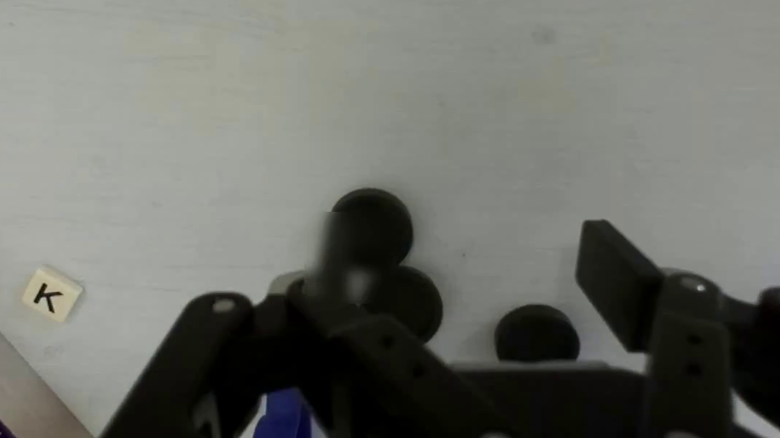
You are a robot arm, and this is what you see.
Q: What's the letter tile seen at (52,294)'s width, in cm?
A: 2.0 cm
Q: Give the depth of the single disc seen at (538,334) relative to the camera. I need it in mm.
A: 198 mm
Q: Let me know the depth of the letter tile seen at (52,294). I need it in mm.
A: 215 mm
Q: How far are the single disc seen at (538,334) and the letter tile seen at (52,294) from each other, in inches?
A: 7.5 in
